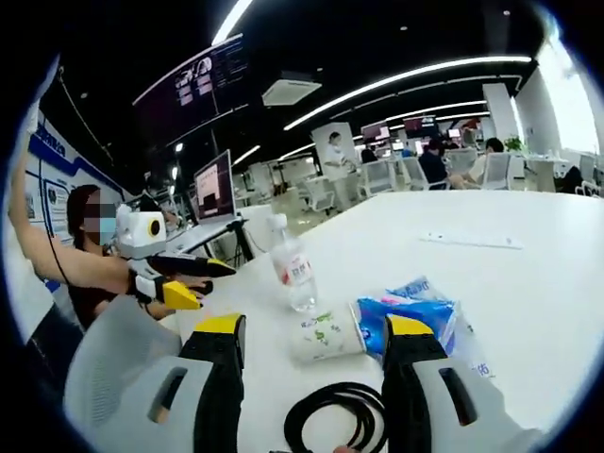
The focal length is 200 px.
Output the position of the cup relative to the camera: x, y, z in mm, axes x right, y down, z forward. 23, 122, 209
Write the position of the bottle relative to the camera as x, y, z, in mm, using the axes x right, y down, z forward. -32, 50, 309
